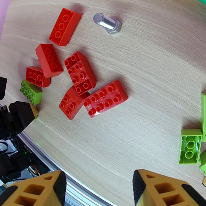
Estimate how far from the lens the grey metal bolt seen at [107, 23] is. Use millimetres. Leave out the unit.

158

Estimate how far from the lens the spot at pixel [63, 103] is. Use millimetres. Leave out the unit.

242

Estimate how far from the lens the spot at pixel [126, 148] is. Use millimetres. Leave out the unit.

231

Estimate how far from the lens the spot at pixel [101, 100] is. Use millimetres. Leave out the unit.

208

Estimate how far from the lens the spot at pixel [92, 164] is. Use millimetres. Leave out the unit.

279

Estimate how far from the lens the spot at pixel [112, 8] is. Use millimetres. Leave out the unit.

181

